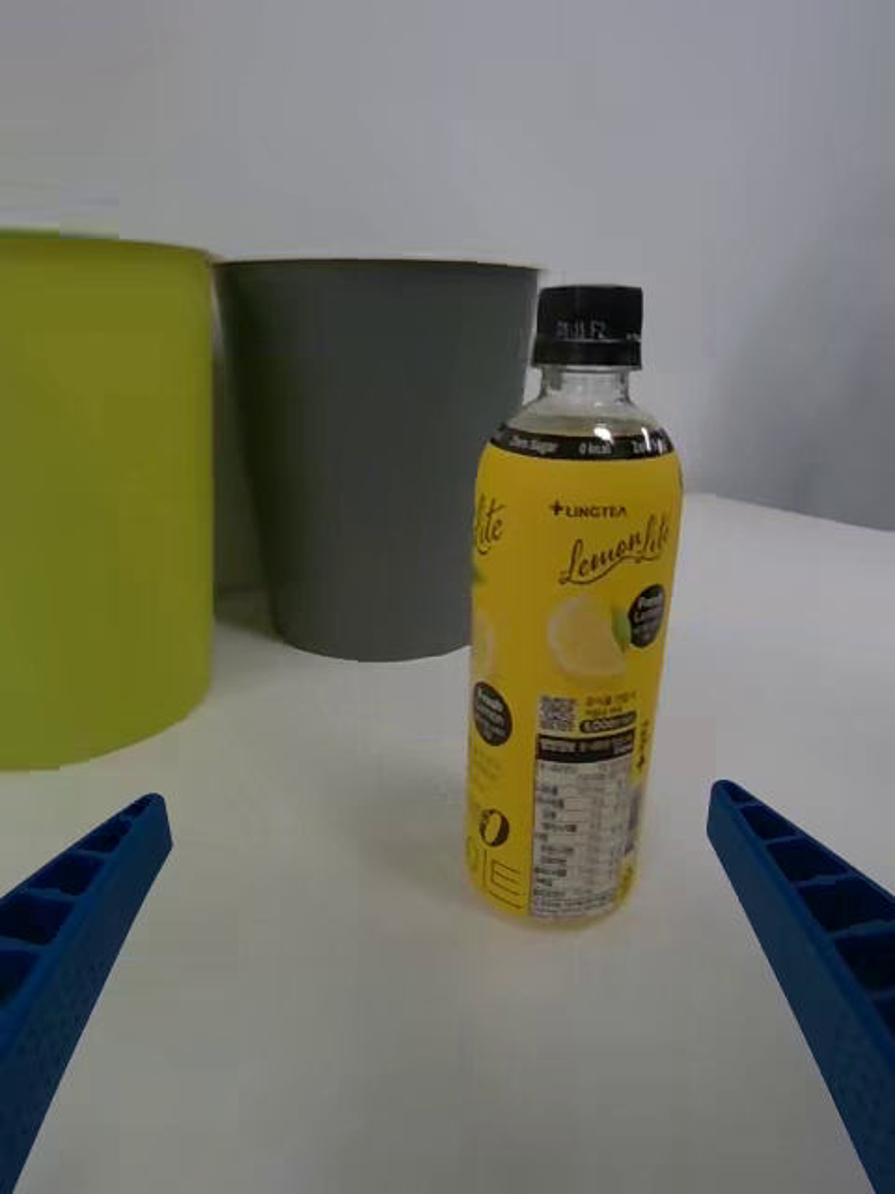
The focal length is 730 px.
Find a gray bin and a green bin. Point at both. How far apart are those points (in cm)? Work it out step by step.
Gray bin: at (373, 458), depth ≈ 40.9 cm
Green bin: at (94, 497), depth ≈ 31.4 cm
Offset in the image plane ≈ 11.7 cm
Depth offset = 40.9 − 31.4 = 9.5 cm
Straight-line distance = √(offset in the image plane² + depth offset²) = √(11.7² + 9.5²) = 15.1 cm
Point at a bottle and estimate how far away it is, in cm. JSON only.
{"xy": [569, 616], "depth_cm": 21.0}
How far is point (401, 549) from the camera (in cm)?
43.2
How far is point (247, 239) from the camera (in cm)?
49.4
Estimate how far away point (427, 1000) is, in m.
0.227
